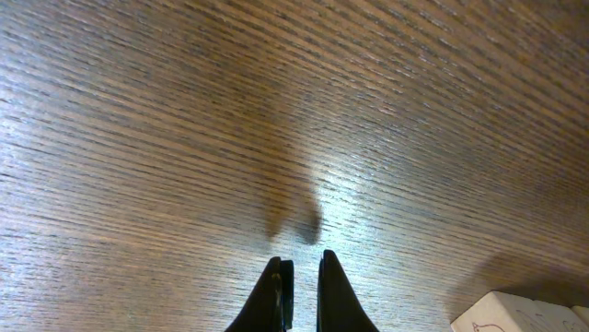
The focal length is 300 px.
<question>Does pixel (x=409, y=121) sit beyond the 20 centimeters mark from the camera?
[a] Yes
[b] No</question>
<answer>b</answer>
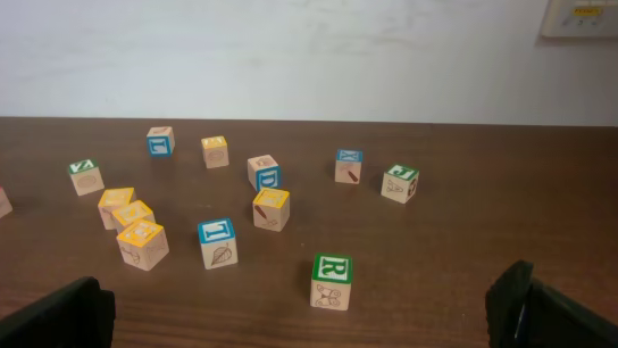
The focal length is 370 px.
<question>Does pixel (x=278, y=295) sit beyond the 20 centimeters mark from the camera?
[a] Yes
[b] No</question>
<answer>a</answer>
